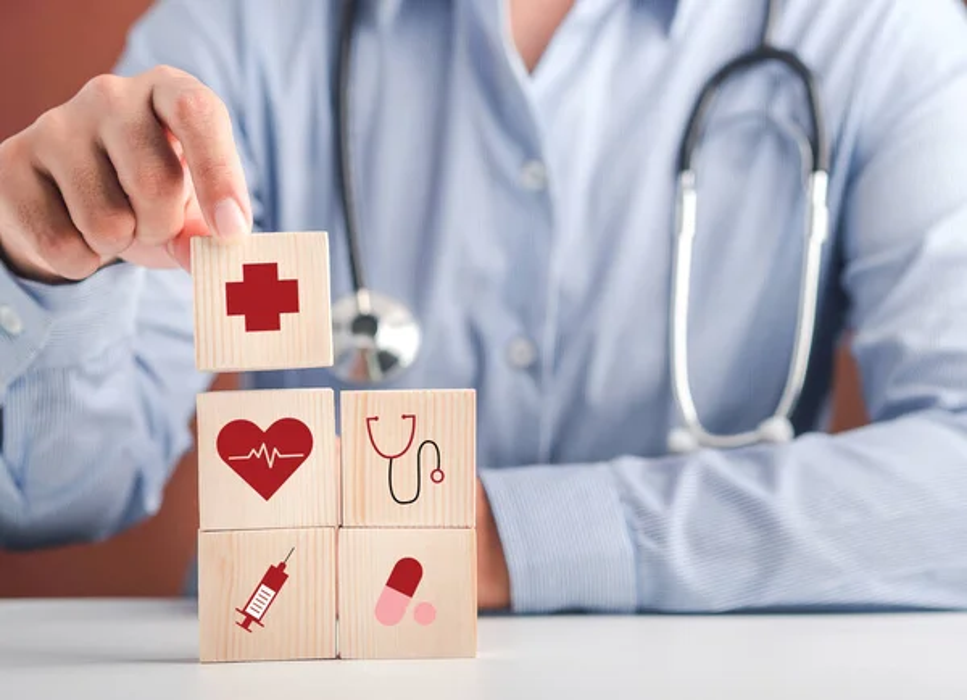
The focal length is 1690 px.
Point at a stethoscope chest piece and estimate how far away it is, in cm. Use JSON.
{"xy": [373, 339], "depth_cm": 78.1}
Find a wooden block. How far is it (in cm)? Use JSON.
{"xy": [261, 302], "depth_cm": 52.4}
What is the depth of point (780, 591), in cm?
63.1
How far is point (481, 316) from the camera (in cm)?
80.5
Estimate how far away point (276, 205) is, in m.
0.835
